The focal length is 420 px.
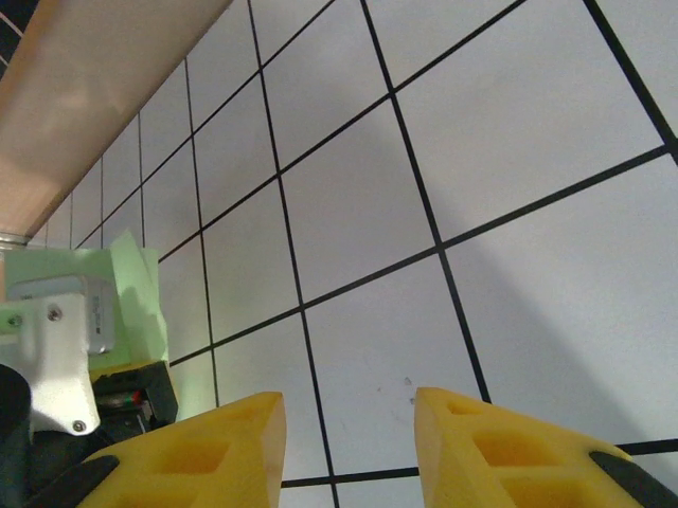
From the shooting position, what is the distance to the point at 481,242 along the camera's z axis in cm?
19.7

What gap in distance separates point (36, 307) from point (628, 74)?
278mm

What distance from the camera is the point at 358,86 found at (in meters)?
0.263

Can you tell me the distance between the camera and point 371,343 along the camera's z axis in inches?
8.99

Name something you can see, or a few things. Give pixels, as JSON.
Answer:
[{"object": "paper", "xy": [135, 290]}]

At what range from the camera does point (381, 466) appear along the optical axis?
0.213 metres

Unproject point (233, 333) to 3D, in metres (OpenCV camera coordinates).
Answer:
(-0.077, 0.055, 0.306)

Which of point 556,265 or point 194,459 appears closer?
point 194,459

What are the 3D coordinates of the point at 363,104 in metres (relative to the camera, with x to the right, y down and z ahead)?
(0.016, -0.096, 0.258)

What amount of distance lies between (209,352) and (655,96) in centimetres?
30.8

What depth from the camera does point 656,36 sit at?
0.538 feet

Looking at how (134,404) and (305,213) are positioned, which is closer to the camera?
(134,404)

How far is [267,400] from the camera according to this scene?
8.4 cm

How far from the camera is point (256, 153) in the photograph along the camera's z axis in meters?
0.321

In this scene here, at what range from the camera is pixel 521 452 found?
6.9 cm

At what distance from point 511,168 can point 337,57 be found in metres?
0.151

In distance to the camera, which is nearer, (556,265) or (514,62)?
(556,265)

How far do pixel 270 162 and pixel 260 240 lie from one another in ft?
0.193
